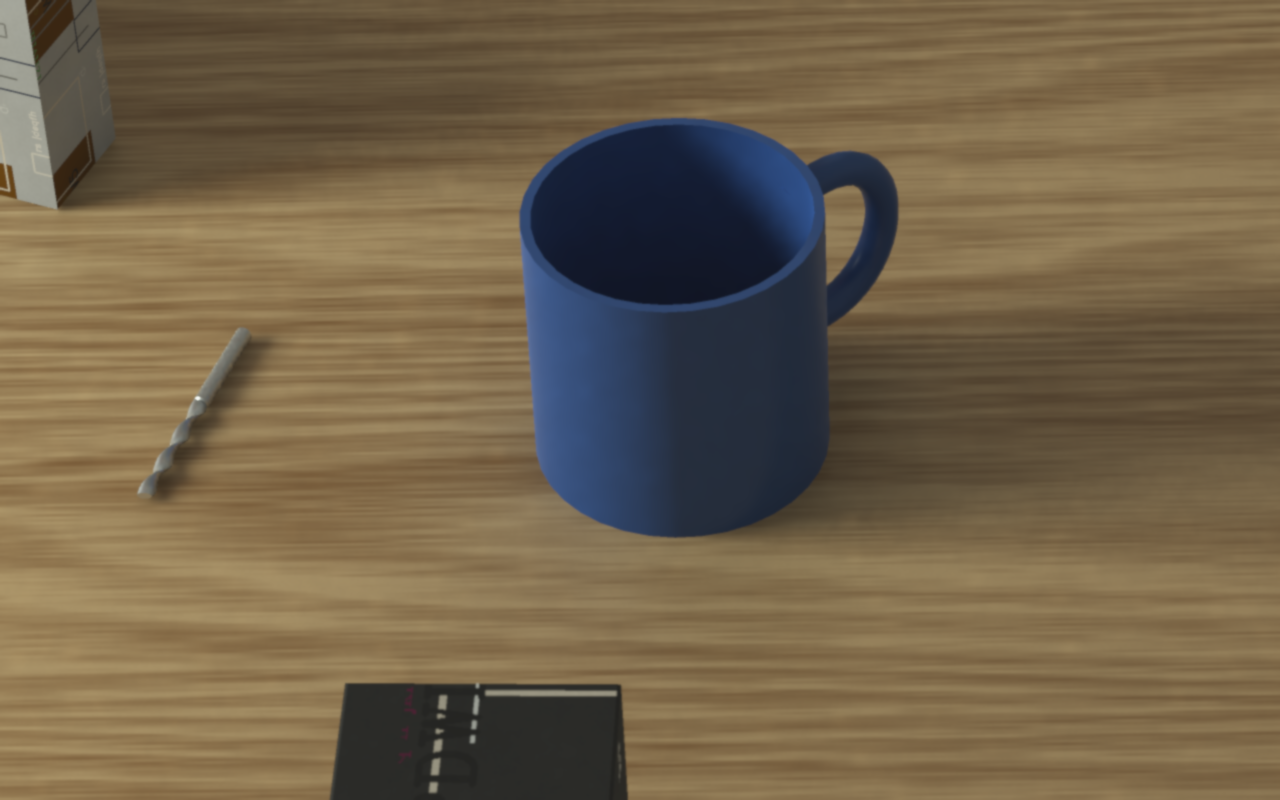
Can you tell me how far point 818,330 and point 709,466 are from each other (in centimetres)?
4.8

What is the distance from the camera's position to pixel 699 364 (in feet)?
4.245

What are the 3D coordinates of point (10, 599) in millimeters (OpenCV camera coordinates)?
(-175, 56, 1328)

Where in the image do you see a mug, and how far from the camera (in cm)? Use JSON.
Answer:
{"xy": [699, 373], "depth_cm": 129.6}

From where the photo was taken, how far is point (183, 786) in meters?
1.271

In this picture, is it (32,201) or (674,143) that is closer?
(674,143)

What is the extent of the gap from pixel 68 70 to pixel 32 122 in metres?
0.020

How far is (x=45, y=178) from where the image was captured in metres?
1.448

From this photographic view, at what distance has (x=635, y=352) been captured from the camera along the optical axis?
1292 mm

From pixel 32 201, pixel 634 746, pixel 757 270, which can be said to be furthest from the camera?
pixel 32 201

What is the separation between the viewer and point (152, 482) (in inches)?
53.41

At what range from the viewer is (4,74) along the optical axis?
1.426 metres

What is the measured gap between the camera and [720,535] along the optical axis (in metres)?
1.336

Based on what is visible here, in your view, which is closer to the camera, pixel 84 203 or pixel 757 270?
pixel 757 270

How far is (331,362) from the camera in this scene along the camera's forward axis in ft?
4.586

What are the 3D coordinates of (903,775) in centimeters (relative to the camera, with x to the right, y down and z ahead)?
(7.0, 10.0, 126.3)

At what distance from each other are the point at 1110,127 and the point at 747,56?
0.389ft

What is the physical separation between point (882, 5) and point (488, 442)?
235mm
